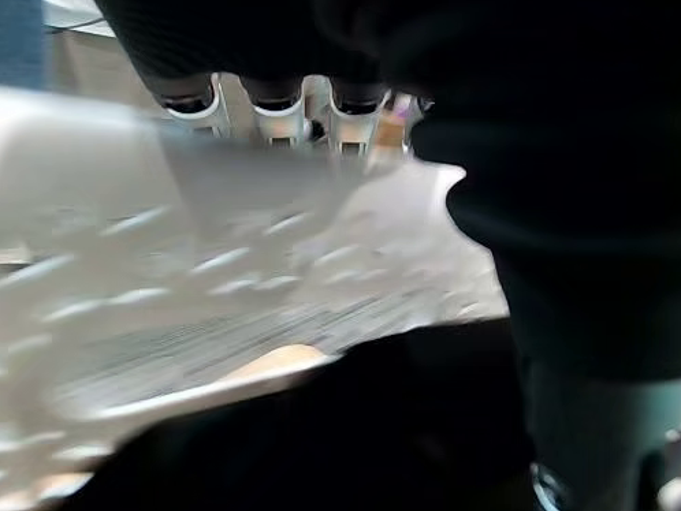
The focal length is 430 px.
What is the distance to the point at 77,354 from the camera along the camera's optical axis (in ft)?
0.316

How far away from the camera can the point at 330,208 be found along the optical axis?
0.377ft

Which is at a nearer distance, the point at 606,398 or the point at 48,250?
the point at 606,398

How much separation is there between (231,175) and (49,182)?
0.131ft

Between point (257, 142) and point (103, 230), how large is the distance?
43mm

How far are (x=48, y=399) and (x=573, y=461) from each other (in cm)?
10.9

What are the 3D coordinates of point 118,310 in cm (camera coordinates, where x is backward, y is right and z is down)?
(-10.1, -5.4, 1.4)

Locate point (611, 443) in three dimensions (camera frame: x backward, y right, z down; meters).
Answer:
(-0.074, 0.047, 0.033)

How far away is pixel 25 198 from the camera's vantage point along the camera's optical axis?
91 millimetres

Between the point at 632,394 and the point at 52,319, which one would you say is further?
the point at 52,319

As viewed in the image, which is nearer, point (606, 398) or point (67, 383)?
point (606, 398)

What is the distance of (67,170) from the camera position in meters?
0.094

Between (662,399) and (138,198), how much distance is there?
0.109m

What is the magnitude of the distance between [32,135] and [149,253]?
0.034 metres

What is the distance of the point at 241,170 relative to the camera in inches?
4.24

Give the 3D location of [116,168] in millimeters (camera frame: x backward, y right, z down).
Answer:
(-98, -52, -20)

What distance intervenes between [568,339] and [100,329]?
97 millimetres

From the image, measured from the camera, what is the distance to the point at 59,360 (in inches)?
3.72

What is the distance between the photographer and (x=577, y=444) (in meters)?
0.076

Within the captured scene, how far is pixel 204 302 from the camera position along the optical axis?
0.347ft

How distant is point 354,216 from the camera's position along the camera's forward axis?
0.119 m
